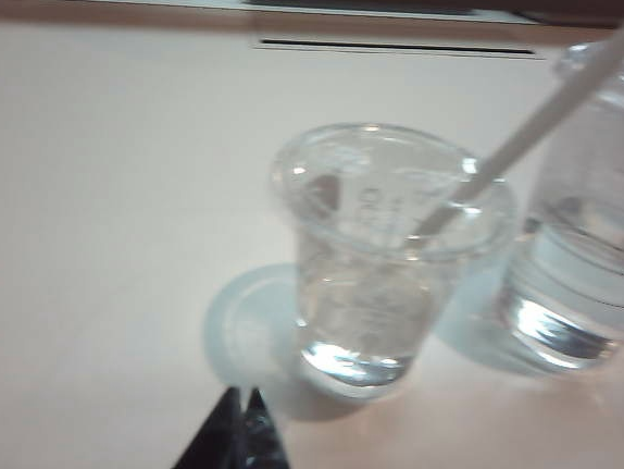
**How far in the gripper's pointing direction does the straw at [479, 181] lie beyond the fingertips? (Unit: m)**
0.105 m

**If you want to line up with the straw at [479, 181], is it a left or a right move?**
right

